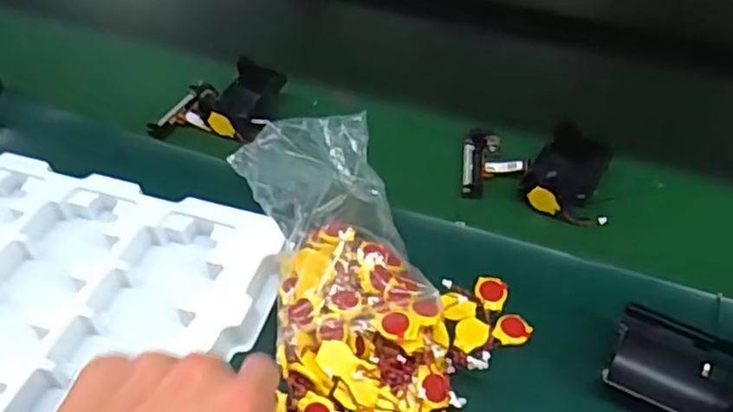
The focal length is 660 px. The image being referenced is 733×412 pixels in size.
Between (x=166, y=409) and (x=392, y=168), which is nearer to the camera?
(x=166, y=409)

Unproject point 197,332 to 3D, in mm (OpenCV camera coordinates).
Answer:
(-99, 75, 385)

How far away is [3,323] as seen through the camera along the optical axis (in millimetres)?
418

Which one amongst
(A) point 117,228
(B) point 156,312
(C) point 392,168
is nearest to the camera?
(B) point 156,312

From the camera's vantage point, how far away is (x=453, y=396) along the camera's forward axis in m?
0.358

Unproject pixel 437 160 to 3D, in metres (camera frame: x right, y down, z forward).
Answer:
(0.070, -0.044, 0.638)

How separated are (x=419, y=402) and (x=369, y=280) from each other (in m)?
0.077

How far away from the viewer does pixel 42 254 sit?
1.469 feet

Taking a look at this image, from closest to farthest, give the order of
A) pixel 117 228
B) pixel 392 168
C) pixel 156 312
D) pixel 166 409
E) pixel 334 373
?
pixel 166 409 < pixel 334 373 < pixel 156 312 < pixel 117 228 < pixel 392 168

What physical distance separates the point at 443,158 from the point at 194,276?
11.80 inches

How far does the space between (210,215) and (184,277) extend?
48mm

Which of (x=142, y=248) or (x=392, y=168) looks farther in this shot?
(x=392, y=168)

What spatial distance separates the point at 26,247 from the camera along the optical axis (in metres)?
0.440

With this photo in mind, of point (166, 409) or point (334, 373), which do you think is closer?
point (166, 409)

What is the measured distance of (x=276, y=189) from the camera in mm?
437

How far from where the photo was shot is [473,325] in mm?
405

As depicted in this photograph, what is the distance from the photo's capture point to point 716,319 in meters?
0.400

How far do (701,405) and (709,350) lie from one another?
1.67 inches

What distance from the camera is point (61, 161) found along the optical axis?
54.6 cm

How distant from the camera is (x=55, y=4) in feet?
3.319

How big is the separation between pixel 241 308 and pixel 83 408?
0.494ft

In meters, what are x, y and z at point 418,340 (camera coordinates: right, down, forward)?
(0.030, 0.076, 0.370)

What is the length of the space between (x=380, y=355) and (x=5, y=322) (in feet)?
0.797
